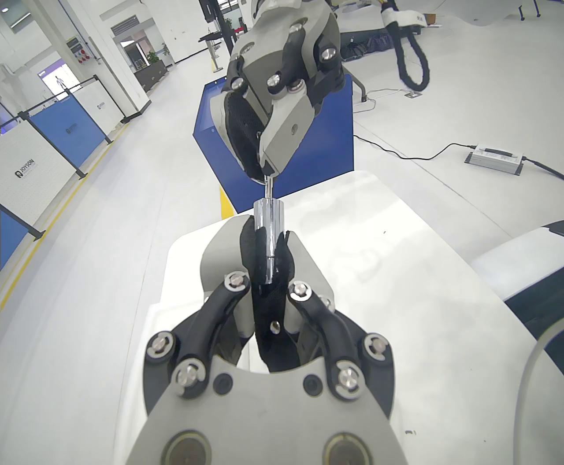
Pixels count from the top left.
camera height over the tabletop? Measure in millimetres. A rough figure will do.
370 mm
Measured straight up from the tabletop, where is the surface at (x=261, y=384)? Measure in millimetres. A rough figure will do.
302 mm
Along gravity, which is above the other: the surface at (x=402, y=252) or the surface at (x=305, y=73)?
the surface at (x=305, y=73)
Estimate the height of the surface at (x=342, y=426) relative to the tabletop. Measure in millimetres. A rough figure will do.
297 mm
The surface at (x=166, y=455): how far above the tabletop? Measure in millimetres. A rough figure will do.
310 mm
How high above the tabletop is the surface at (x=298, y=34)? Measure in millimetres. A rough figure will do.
355 mm
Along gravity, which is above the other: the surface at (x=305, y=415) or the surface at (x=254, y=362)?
the surface at (x=305, y=415)
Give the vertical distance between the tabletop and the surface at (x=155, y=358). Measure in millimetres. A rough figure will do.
305 mm
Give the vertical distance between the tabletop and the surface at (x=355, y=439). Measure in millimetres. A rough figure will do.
295 mm
